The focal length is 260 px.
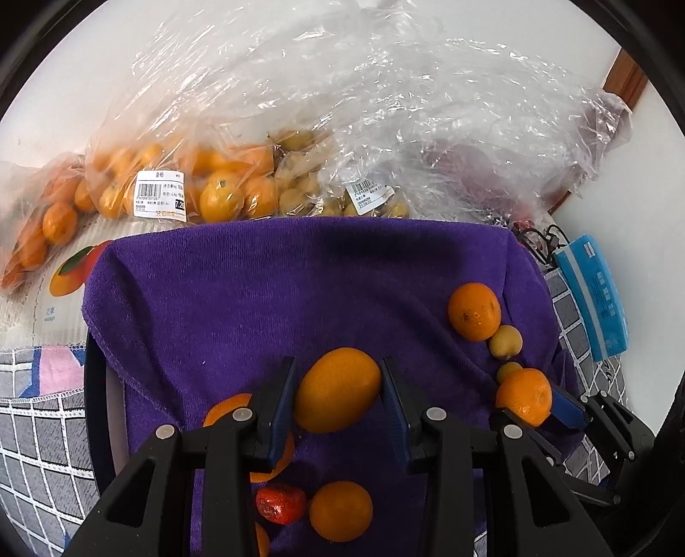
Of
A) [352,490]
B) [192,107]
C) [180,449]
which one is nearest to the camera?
[180,449]

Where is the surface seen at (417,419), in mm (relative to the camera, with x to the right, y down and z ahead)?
(25, 38, 74)

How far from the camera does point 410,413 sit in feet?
0.26

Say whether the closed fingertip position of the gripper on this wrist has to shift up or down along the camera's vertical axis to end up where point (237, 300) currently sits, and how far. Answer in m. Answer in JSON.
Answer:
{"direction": "up", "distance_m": 0.033}

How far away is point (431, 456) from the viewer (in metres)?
0.06

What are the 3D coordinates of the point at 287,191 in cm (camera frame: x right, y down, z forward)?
(-3.7, -7.8, 18.0)

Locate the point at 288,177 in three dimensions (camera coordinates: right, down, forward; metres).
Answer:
(-0.036, -0.089, 0.179)

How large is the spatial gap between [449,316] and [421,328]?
0.91 inches

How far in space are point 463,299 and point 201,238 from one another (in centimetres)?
16.8

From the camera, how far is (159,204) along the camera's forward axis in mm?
149

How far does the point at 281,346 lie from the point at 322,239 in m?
0.07

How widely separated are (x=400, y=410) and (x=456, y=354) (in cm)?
10.3

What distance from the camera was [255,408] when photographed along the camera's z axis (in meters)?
0.08

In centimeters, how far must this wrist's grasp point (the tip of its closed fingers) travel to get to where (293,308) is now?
4.8

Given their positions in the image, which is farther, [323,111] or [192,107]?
[323,111]

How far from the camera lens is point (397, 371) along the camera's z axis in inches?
4.12

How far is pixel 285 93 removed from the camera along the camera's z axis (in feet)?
0.48

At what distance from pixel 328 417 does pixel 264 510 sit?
6.0cm

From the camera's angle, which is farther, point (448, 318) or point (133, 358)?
point (448, 318)

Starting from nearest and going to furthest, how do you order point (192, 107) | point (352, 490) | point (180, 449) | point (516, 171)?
point (180, 449)
point (352, 490)
point (192, 107)
point (516, 171)

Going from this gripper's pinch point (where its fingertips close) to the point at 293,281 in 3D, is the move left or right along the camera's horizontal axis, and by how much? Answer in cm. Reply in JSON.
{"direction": "left", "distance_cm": 2.8}

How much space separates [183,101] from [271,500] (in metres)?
0.24

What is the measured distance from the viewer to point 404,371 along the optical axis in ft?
0.51

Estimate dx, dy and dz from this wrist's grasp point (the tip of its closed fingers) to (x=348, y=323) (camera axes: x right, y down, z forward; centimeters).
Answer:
(0.7, -1.9, 3.2)

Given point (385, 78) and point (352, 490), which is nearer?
point (352, 490)

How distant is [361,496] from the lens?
9.7 cm

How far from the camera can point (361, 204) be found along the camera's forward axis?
183mm
